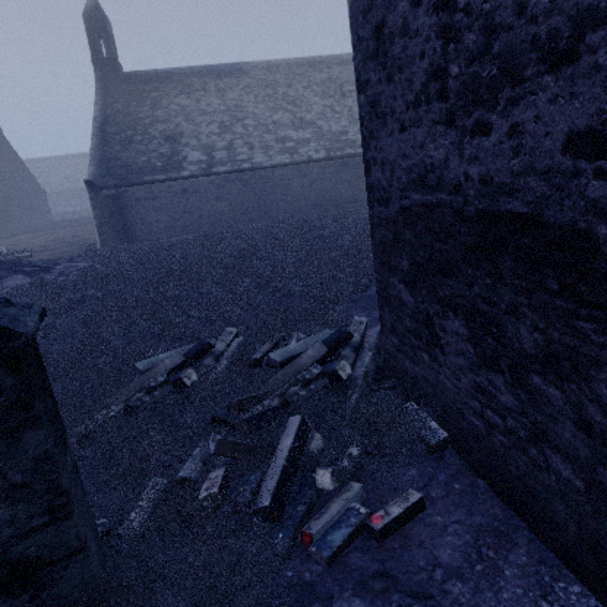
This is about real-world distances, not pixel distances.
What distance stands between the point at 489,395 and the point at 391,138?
2528 mm

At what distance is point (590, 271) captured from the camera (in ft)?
7.88

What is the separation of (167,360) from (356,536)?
11.5 feet

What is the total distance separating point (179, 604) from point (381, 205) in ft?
12.9

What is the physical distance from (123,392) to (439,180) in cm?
456

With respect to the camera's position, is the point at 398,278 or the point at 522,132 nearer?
the point at 522,132

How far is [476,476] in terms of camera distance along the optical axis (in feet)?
13.9

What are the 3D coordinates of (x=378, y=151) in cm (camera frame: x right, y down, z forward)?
(80, -164, 485)

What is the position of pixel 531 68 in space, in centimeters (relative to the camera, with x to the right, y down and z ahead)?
(125, -129, 243)

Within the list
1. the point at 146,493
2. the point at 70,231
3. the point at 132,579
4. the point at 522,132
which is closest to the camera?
the point at 522,132

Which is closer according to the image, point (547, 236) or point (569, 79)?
point (569, 79)

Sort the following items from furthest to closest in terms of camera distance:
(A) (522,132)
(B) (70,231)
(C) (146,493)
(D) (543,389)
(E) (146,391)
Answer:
(B) (70,231), (E) (146,391), (C) (146,493), (D) (543,389), (A) (522,132)

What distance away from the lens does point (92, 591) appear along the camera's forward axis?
3017 mm

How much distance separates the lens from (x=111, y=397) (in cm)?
595

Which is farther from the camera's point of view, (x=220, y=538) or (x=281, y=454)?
(x=281, y=454)

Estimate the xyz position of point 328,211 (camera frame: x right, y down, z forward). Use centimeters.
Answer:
(138, -503, 2477)

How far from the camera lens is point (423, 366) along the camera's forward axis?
4863 mm

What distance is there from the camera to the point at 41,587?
113 inches

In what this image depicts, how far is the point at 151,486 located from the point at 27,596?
1425 millimetres

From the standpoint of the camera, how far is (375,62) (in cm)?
445

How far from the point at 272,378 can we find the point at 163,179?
19442 mm

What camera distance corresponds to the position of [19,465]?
8.73ft

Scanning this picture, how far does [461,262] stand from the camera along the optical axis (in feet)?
11.9
